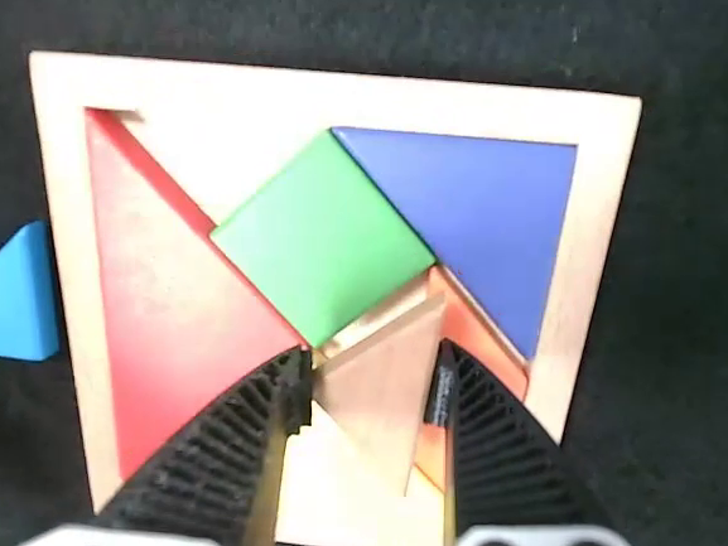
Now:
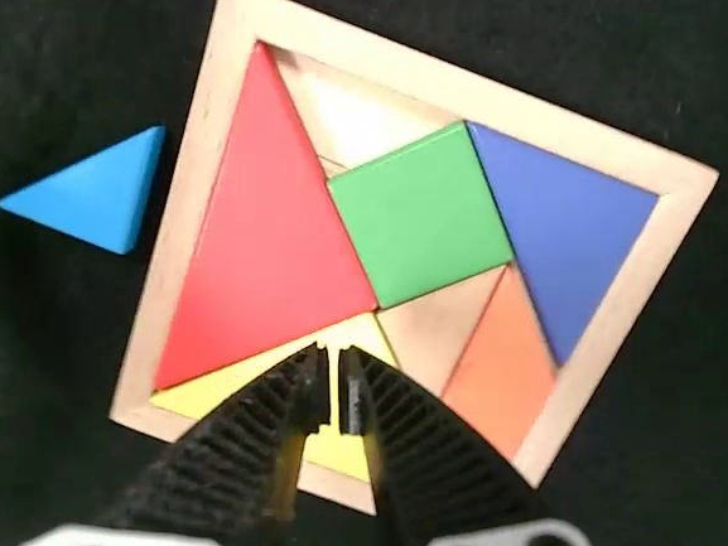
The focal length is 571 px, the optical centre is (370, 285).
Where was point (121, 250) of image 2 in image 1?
[40, 356]
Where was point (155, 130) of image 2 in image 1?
[29, 228]
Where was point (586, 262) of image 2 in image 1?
[518, 242]
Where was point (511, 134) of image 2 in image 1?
[386, 125]
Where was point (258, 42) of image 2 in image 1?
[87, 110]
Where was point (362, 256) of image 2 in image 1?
[274, 299]
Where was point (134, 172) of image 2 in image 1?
[21, 276]
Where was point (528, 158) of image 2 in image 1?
[414, 146]
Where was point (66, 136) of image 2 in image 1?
out of view
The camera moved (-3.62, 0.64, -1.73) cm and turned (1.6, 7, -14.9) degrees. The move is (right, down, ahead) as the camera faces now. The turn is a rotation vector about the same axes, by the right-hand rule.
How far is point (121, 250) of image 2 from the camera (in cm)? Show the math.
Match in image 1: (40, 356)
Lens distortion: small
Corrected for the turn = (40, 356) rotated by (-1.6, -7, 14.9) degrees = (-71, 274)
Disparity in x = -71 - 121 = -192 px
Pixels from centre = -71 - 370 = -441 px
Depth = (focal length × move right - pixels from centre × move ahead) / disparity = (571 × (-3.62) - (-441) × (-1.73)) / (-192) = (-2067.02 - 762.93) / (-192) = -2829.95 / (-192) = 14.7 cm
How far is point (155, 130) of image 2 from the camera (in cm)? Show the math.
Match in image 1: (29, 228)
Lens distortion: small
Corrected for the turn = (29, 228) rotated by (-1.6, -7, 14.9) degrees = (-44, 138)
Disparity in x = -44 - 155 = -199 px
Pixels from centre = -44 - 370 = -414 px
Depth = (focal length × move right - pixels from centre × move ahead) / disparity = (571 × (-3.62) - (-414) × (-1.73)) / (-199) = (-2067.02 - 716.22) / (-199) = -2783.24 / (-199) = 14.0 cm
